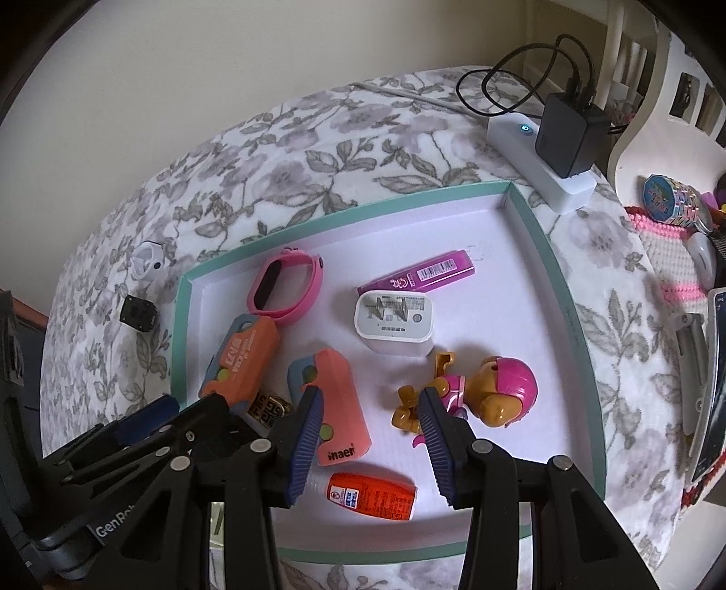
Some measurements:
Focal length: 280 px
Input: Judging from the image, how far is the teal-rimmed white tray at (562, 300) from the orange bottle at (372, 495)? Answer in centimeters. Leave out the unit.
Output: 16.8
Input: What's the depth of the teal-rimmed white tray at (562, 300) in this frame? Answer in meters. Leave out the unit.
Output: 0.148
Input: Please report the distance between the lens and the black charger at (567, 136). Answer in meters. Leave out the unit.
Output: 0.132
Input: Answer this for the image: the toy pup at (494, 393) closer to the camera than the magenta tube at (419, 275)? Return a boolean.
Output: True
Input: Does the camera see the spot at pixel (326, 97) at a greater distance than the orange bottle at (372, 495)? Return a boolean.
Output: True
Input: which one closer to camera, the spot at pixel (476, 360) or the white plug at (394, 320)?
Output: white plug at (394, 320)
